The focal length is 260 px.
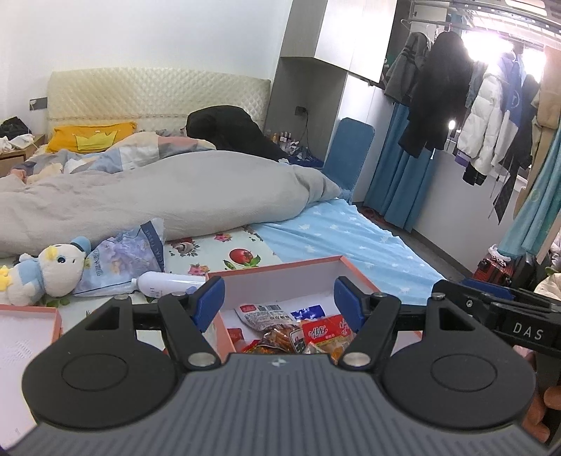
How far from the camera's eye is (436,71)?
3.713 feet

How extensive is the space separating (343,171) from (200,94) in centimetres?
127.7

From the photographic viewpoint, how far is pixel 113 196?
2.359 ft

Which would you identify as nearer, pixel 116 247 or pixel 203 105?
pixel 116 247

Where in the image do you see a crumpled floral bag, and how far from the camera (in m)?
[126,253], 0.529 m

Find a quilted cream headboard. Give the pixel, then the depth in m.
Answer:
(154,95), 1.615 m

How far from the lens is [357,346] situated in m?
0.065

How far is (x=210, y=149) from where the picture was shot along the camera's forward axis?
3.523 ft

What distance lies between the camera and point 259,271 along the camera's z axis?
0.540m

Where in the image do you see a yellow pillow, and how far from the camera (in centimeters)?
(91, 139), 125.9 centimeters

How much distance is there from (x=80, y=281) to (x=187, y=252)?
319 millimetres

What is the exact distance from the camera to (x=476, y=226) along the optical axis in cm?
183.9

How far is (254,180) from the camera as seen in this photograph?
0.976 metres

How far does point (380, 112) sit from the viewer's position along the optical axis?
220.5cm

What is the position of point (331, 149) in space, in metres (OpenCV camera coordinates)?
(0.428, -0.587, 2.102)

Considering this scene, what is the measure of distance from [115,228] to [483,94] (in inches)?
64.12

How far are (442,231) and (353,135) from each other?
1.273 m

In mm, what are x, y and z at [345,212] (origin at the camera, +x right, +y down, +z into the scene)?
(300, -32, 1172)

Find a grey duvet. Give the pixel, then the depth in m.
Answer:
(158,196), 0.767 m

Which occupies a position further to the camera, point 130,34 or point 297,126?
point 297,126

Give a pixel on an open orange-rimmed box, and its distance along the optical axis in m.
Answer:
(281, 267), 0.563 m

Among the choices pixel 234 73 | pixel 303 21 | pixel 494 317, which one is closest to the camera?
pixel 494 317

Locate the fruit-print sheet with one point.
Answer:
(242, 254)
